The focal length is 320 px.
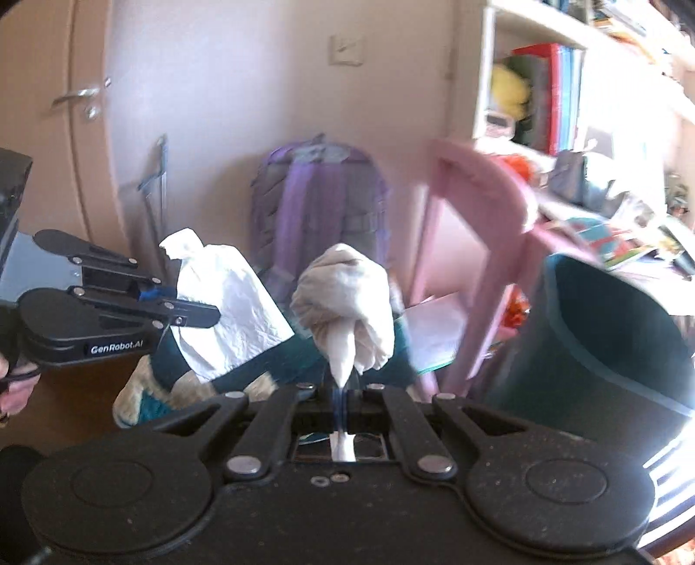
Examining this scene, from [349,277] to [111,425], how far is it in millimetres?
1156

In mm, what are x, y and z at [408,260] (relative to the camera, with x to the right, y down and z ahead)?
(209, -110, 979)

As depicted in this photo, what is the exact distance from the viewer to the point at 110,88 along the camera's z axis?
0.639 metres

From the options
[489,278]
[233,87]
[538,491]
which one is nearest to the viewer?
[538,491]

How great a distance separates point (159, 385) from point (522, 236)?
28.02 inches

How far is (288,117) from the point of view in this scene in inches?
29.83

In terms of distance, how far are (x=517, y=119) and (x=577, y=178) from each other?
25.1cm

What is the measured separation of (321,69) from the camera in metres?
0.687

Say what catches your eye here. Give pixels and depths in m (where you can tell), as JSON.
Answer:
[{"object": "cluttered desk", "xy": [617, 230]}, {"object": "door", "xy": [57, 131]}, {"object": "bookshelf", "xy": [534, 87], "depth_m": 0.524}, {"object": "greyish crumpled tissue", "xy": [348, 300], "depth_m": 0.114}, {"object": "dark bin", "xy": [608, 330], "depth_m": 0.326}]

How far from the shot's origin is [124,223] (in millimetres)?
904

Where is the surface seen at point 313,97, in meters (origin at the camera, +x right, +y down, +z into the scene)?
(-0.069, -0.514, 0.728)

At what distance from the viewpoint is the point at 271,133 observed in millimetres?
781

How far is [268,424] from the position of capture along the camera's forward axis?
0.072 meters

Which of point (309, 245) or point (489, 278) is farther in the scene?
point (309, 245)

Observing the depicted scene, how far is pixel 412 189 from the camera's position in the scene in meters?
0.860

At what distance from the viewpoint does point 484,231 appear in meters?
0.537

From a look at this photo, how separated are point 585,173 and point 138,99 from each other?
112.3 cm

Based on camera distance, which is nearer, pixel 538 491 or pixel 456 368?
pixel 538 491
